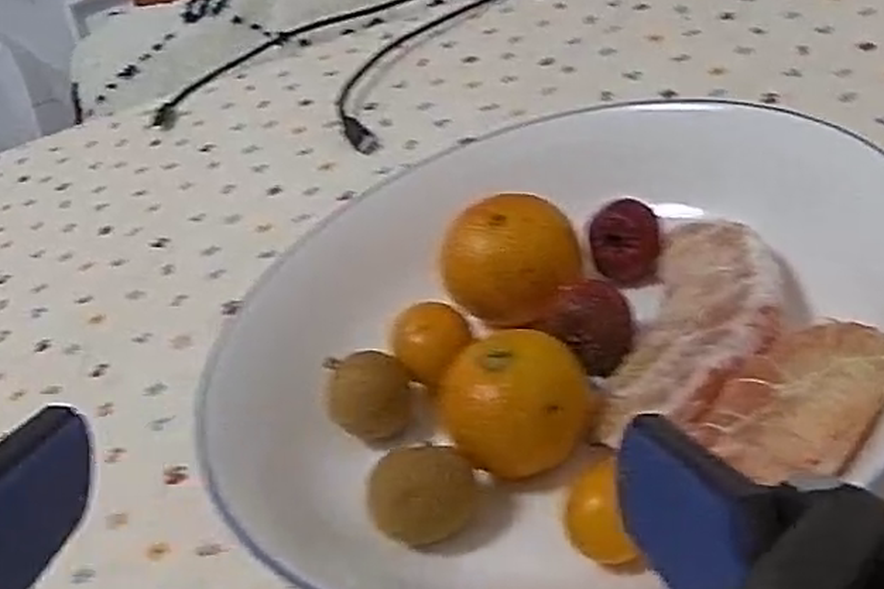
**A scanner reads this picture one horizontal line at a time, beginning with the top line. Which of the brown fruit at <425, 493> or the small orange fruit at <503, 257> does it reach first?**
The small orange fruit

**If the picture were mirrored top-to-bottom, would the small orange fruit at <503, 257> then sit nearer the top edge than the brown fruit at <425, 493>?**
No

